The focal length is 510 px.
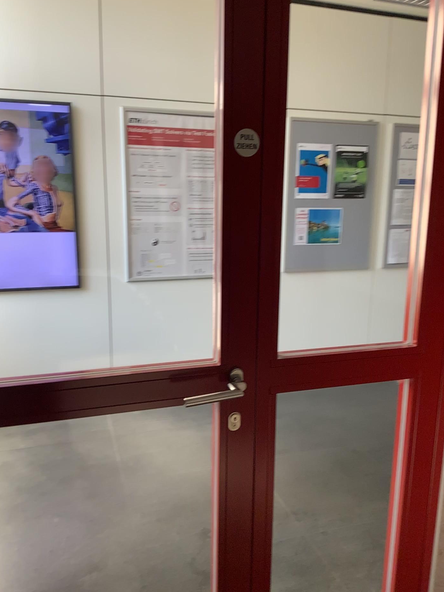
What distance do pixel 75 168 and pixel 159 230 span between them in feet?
2.38

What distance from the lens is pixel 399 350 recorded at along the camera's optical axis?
53.6 inches

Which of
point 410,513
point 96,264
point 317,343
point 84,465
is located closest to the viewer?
point 410,513

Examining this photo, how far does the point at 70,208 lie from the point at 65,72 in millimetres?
898

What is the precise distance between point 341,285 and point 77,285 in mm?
2180

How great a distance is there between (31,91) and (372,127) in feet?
8.63

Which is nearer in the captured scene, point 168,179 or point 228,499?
point 228,499

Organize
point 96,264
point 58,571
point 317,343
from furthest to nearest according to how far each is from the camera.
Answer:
point 317,343 > point 96,264 > point 58,571

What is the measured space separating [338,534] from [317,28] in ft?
11.5

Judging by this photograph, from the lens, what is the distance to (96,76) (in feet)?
11.4

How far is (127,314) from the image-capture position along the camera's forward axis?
3.86 meters

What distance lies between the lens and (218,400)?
1.25 meters

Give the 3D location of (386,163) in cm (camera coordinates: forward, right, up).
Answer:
(433, 139, 112)

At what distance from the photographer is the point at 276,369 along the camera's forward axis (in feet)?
4.18

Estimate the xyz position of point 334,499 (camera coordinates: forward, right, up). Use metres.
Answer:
(2.56, 0.56, -1.02)

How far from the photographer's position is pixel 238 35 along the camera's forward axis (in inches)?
43.0

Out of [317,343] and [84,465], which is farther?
[317,343]

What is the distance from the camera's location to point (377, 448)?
3105 millimetres

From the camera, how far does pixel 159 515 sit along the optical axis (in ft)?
7.95

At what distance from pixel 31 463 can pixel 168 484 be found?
81 cm

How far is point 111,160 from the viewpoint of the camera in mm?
3604

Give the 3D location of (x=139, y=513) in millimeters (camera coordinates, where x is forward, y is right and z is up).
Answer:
(2441, -390, -1033)

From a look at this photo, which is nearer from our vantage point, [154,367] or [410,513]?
[154,367]
